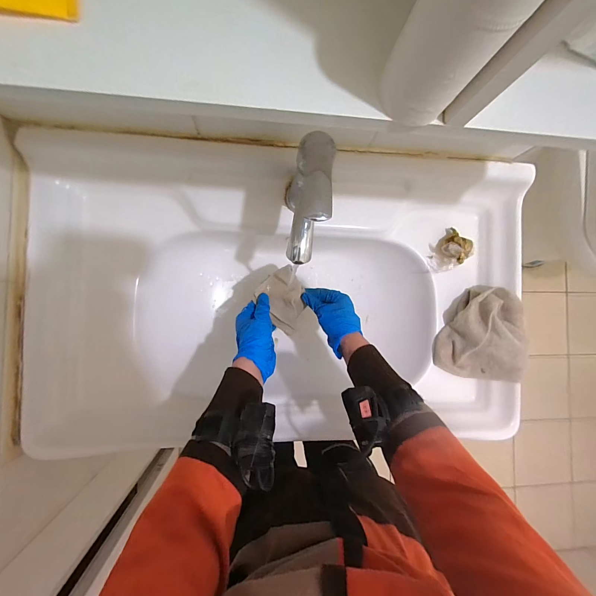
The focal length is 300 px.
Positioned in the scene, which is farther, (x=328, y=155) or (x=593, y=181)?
(x=593, y=181)

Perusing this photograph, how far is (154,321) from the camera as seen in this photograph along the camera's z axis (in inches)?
21.22

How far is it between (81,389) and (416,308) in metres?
0.604

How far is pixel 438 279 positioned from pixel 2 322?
700 millimetres

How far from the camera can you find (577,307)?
1.460 metres

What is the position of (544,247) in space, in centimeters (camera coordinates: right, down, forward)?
(105.7, -21.6, 127.0)

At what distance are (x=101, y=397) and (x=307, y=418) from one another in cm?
34.3

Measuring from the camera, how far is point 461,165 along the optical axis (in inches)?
19.60

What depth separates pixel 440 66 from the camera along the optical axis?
16.5 cm

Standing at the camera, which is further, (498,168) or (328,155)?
(498,168)

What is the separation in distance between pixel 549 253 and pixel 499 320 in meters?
1.066

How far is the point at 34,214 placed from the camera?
1.478 feet

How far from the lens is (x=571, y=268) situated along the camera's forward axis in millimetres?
1412

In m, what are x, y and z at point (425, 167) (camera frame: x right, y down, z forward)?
(0.212, -0.218, 0.495)

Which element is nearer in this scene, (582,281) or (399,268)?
(399,268)

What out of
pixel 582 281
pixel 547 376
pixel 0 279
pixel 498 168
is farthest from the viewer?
pixel 547 376

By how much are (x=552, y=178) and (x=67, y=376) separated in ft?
5.219

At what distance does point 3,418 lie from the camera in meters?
0.414

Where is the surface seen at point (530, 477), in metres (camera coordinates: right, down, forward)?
(1.258, 0.973, 1.606)

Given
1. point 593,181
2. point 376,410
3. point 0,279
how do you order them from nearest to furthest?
point 376,410, point 0,279, point 593,181

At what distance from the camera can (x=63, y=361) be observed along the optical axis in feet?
1.517

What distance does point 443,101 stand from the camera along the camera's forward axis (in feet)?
0.617

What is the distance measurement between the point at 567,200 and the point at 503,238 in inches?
33.27
